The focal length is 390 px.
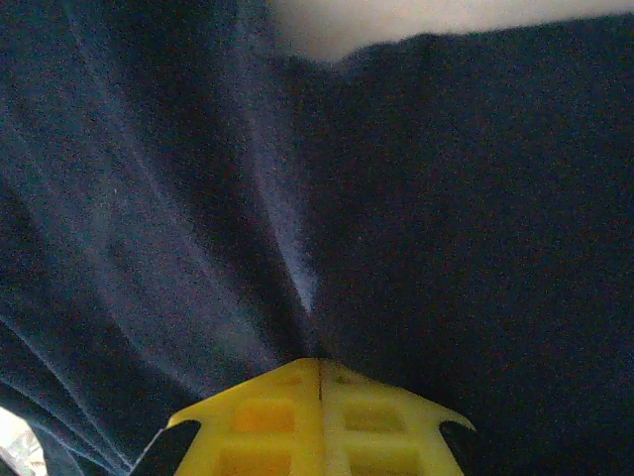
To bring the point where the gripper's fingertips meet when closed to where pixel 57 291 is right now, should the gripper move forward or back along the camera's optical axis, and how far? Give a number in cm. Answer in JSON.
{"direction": "forward", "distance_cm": 3.4}

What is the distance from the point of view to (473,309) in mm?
75

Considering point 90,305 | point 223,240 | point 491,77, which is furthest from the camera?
point 90,305

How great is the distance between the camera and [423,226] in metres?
0.072

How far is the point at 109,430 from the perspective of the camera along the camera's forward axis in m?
0.128

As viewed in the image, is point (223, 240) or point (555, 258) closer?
point (555, 258)

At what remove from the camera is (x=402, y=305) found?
0.080m

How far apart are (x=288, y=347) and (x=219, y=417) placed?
0.033 m

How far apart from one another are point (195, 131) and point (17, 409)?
14.2 centimetres

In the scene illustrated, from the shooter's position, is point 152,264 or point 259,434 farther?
point 152,264

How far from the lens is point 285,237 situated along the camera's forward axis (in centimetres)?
8.1

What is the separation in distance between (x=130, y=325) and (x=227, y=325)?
1.57 inches

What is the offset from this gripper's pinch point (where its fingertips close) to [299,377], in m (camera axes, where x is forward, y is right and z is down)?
(-0.014, -0.005, -0.005)

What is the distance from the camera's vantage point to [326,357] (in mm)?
92

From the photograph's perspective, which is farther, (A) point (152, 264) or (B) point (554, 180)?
(A) point (152, 264)

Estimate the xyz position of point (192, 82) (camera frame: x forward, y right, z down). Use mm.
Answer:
(80, -25, -32)

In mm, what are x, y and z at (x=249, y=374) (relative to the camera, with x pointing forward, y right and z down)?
(104, -18, 36)

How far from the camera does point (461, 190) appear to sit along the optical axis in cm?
6.8

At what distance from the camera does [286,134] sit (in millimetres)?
72

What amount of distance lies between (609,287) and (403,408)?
4.1 cm

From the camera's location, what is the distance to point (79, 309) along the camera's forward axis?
0.128m

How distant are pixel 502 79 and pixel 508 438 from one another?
0.070 meters

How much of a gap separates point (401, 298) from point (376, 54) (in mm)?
46

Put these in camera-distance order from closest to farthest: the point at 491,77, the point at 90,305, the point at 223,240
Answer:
the point at 491,77 < the point at 223,240 < the point at 90,305

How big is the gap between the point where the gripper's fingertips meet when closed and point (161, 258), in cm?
5.1

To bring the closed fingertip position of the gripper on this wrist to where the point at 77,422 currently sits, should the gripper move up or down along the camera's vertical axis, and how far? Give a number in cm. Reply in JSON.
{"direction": "down", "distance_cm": 3.3}

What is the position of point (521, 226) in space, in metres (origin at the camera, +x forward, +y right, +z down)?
(0.067, 0.036, -0.002)
